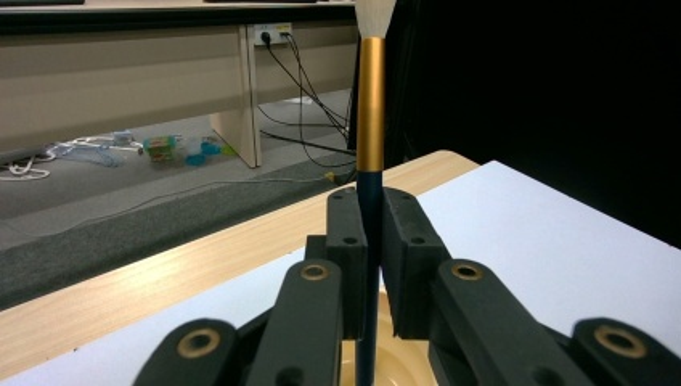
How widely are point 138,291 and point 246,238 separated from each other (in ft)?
0.41

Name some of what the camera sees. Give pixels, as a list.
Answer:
- gold ferrule (370, 103)

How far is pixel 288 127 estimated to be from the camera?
221.0 cm

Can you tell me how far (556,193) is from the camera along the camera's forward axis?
0.51 metres

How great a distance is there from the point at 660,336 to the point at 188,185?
1.69m

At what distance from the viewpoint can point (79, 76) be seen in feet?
3.87

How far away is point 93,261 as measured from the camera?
124.9 cm

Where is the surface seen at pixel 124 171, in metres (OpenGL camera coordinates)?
(-1.074, 0.110, -1.722)

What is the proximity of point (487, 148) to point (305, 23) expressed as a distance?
954 millimetres

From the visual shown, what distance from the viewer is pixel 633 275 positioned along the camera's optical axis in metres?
0.39

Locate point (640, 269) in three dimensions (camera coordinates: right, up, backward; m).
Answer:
(0.343, -0.087, -0.396)

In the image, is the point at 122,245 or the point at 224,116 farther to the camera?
the point at 224,116

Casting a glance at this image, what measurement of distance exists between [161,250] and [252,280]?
1.14 metres

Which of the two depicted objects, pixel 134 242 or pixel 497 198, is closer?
pixel 497 198

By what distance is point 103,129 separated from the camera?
4.317 feet

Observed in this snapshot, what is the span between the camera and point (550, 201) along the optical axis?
0.50 m

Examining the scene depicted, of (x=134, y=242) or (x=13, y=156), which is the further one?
(x=13, y=156)

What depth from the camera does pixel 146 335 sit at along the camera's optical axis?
29.5 centimetres
